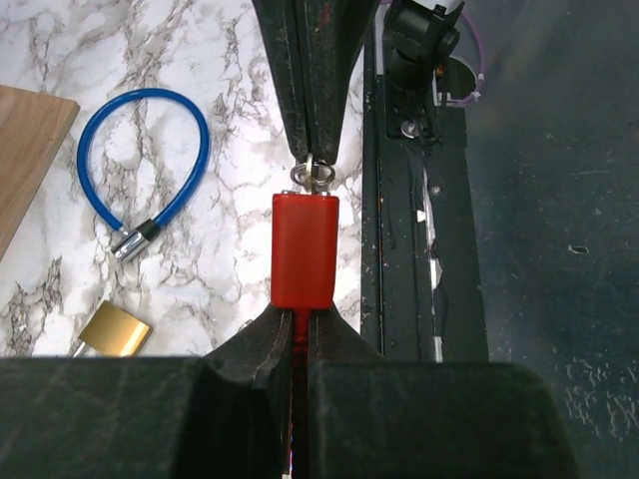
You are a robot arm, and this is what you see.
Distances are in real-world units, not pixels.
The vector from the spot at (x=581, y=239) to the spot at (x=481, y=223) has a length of 133 mm.
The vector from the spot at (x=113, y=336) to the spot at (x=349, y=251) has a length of 294 mm.
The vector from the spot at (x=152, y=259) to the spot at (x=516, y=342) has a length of 457 mm.
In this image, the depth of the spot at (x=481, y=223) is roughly 514 mm.
